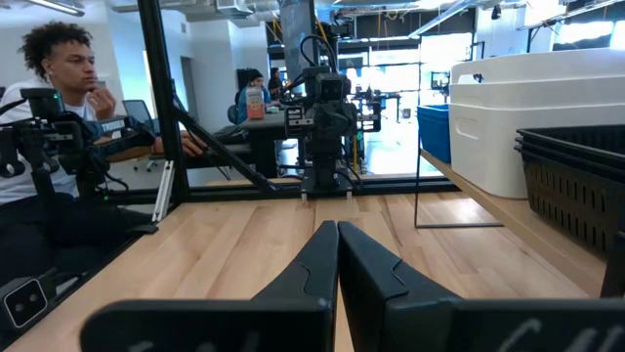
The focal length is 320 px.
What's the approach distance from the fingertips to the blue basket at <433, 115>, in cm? Approximately 35.1 cm.
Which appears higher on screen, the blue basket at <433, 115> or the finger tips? The blue basket at <433, 115>.
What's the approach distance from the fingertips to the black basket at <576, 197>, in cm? Approximately 8.3 cm.
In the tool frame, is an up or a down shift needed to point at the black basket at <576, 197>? Down.
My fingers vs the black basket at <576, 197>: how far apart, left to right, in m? Right: 0.154 m.
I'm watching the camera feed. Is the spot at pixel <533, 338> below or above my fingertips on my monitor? Below.
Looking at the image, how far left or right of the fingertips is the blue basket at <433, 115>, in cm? Right: 16.0 cm.
